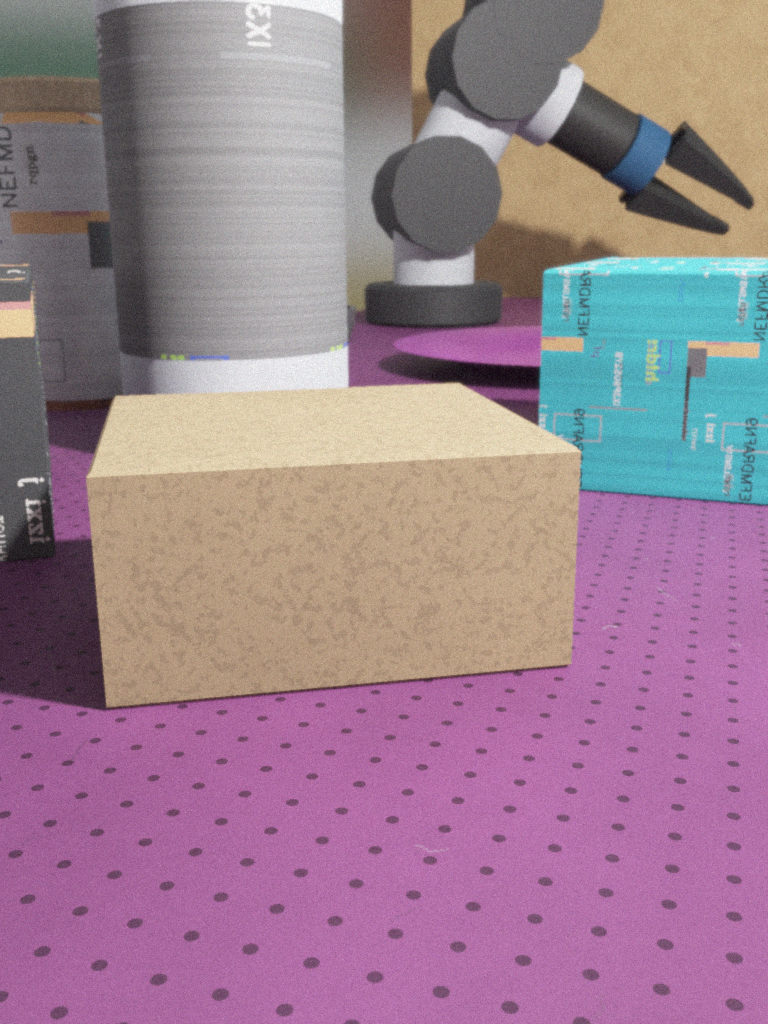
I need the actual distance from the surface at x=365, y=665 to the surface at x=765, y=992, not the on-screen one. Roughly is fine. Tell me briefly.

Roughly 0.09 m.

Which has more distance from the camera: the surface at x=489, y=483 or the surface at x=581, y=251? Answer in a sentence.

The farther one is the surface at x=581, y=251.

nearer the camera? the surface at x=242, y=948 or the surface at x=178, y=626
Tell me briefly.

the surface at x=242, y=948

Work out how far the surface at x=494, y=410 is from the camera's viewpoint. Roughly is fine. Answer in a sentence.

It's 0.23 m away.

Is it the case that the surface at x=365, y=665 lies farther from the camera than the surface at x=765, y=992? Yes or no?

Yes.

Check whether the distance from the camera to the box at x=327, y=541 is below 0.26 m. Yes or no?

Yes.

